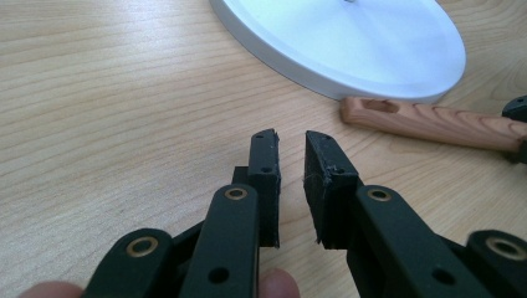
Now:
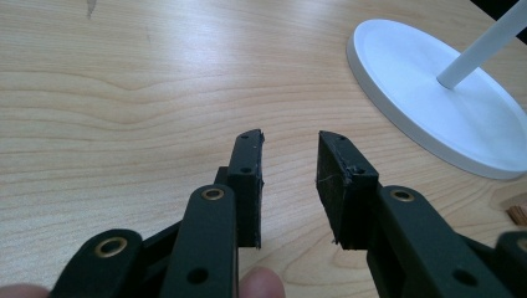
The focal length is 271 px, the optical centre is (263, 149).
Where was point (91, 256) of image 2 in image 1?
on the gripper
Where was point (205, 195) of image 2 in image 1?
on the gripper
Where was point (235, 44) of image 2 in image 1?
out of view
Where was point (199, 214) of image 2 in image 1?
on the gripper
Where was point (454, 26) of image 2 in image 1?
out of view
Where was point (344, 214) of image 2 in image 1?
on the gripper
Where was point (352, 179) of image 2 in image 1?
on the gripper
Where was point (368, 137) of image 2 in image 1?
[211, 85]
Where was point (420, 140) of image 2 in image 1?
[294, 77]
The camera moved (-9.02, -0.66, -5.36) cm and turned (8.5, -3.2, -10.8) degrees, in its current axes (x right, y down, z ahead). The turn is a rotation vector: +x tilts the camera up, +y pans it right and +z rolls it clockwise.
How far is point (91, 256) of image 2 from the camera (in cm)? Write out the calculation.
Same point in image 1: it moves with the camera, so can't triangulate
Depth ≈ 5.4 cm
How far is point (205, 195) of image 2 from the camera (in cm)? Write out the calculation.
Same point in image 1: it moves with the camera, so can't triangulate
Depth ≈ 7.2 cm
